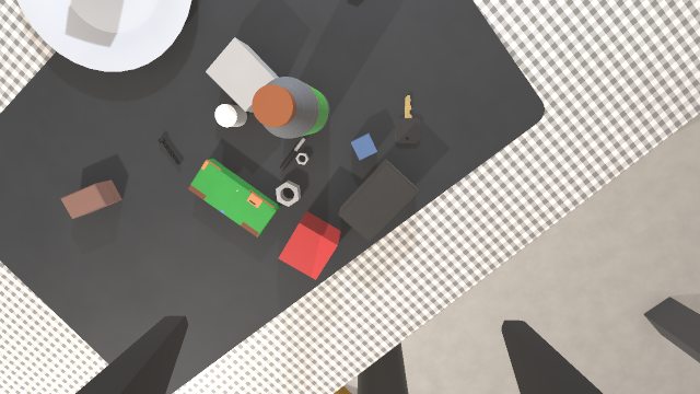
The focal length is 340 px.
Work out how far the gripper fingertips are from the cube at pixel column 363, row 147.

28.0 cm.

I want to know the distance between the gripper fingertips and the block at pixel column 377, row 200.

26.3 cm.

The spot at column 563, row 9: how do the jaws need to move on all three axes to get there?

Right 22.3 cm; up 8.2 cm; forward 32.8 cm.

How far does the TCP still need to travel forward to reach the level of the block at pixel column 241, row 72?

28.7 cm.

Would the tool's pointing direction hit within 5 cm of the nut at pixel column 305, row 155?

No.

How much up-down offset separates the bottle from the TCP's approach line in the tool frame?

Up 2.3 cm.

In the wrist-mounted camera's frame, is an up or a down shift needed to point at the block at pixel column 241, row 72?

Up.

